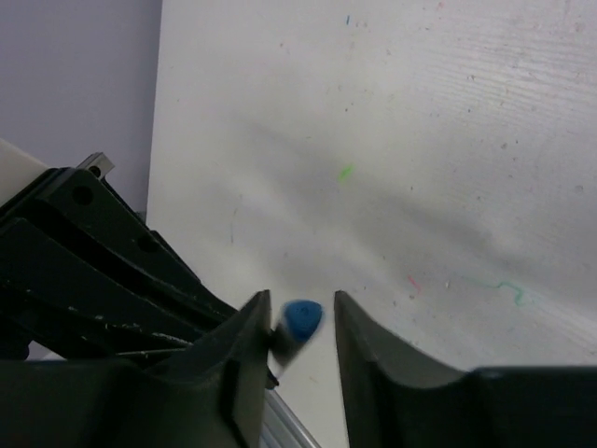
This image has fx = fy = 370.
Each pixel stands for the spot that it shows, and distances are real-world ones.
straight-line distance pixel (180,129) to pixel (508,30): 0.41 metres
camera-to-pixel (411,27) distance: 0.23 metres
depth at pixel (270,176): 0.36 metres
estimated depth of pixel (282,174): 0.34 metres
viewer distance to pixel (208,308): 0.16 metres
greater camera distance (pixel (180,129), pixel (431,137)): pixel (180,129)
pixel (508,30) camera depth: 0.19 metres
